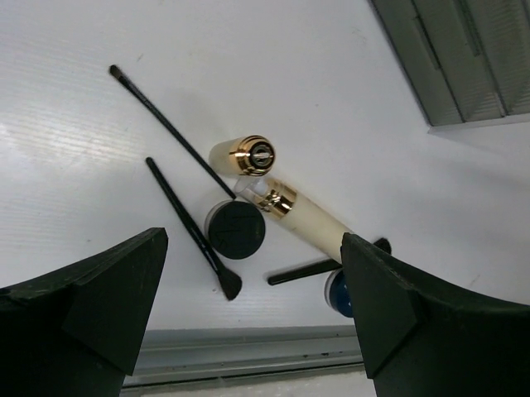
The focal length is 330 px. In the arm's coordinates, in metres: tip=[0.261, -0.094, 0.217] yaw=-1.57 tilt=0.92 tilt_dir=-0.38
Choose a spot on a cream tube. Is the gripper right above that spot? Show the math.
Cream tube: pixel (271, 194)
Spot straight below the gripper: (174, 207)
Gap right in the picture ≈ 0.096 m
Gap up in the picture ≈ 0.013 m
Picture right, in the arm's axes = (cos(yaw), sin(yaw)) = (cos(-1.57), sin(-1.57)) = (0.001, -1.000)
Picture up, in the arm's axes = (-sin(yaw), cos(yaw)) = (1.000, 0.001)
Move = gap right × picture right + gap up × picture up = 0.096 × (0.001, -1.000) + 0.013 × (1.000, 0.001) = (0.013, -0.096) m
Target = tip + move = (0.261, -0.094) + (0.013, -0.096) = (0.274, -0.190) m
Distance to move = √(0.013² + (-0.096)²) = 0.097 m
Lined up (within 0.02 m)? 0.097 ≥ 0.02, so no
